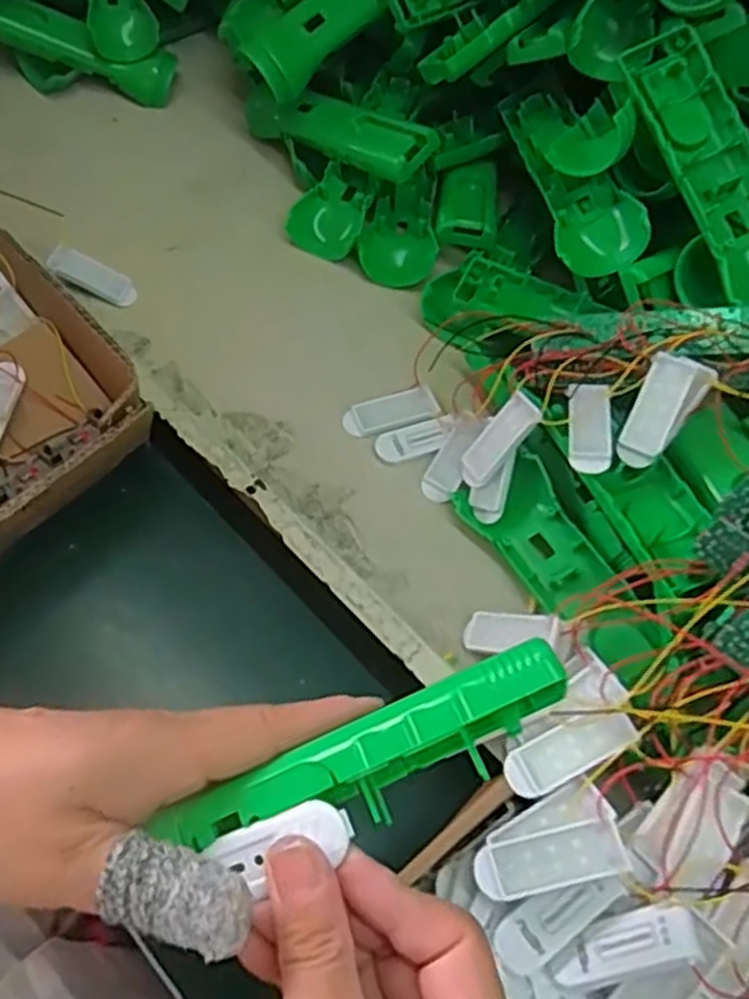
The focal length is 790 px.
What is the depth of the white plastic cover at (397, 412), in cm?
48.1
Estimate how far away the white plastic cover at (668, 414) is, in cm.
40.4
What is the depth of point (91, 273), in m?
0.502
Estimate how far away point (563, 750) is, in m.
0.330
